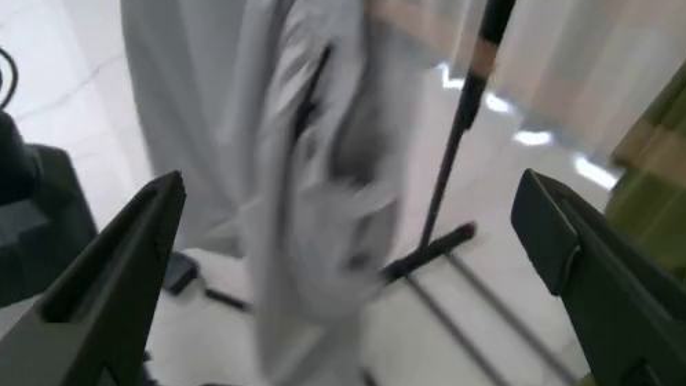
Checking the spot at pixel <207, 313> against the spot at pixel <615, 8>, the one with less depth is the spot at pixel <207, 313>.
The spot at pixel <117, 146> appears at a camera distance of 1.5 meters.
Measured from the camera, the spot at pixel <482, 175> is 1.5 meters away.
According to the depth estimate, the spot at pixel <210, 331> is 1.0 meters from the camera.
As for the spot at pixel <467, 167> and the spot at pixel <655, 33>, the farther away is the spot at pixel <467, 167>.
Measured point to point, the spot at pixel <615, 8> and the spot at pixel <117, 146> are 1.6 meters apart.
